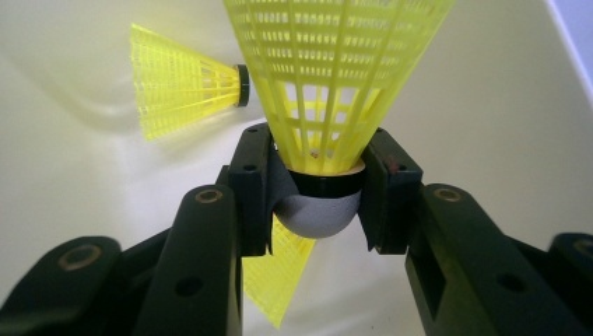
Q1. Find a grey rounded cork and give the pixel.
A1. 316,213

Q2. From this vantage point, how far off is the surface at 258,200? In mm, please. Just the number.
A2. 84

